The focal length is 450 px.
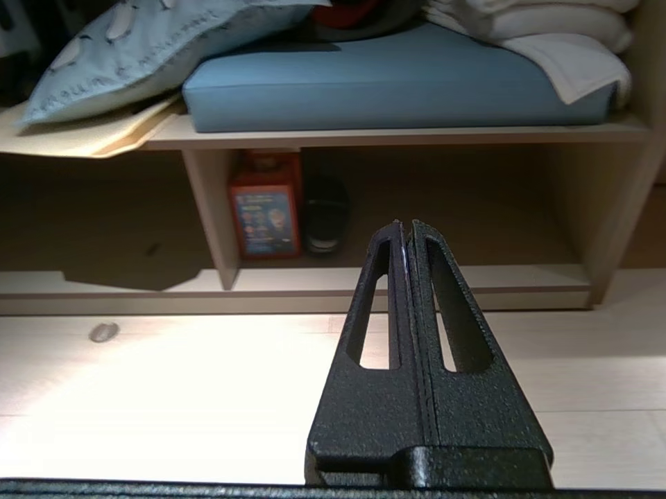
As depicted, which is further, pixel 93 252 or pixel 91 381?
pixel 93 252

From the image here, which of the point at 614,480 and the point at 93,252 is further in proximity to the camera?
the point at 93,252

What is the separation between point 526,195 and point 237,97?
0.83m

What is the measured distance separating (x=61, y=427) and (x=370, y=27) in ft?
3.12

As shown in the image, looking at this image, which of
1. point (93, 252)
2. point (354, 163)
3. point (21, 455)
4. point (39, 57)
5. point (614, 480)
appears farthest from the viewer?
point (354, 163)

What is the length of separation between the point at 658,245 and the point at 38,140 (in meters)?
1.39

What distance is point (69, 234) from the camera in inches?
47.33

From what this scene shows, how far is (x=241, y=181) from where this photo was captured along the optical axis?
98.2 centimetres

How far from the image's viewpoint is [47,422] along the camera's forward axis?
0.88m

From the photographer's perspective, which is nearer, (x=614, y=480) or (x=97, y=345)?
(x=614, y=480)

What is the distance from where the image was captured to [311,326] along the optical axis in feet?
3.28

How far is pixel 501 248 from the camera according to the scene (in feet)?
3.43

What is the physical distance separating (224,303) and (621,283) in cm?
92.7

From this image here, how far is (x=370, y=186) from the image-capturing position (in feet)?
4.19

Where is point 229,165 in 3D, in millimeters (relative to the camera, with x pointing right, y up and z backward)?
(-216, 179, -987)

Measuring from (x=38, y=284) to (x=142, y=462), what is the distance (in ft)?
1.69

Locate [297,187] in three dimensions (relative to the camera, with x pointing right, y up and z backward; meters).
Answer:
(-0.078, 0.142, -1.042)

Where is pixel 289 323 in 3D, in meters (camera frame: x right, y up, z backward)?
(-0.093, -0.164, -1.013)

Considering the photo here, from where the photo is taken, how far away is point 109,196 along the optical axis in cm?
132.9

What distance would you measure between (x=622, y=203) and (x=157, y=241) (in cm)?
103.9

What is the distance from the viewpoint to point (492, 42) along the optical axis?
0.78 metres

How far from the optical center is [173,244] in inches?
44.92

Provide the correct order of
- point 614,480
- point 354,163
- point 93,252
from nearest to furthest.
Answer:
point 614,480 → point 93,252 → point 354,163
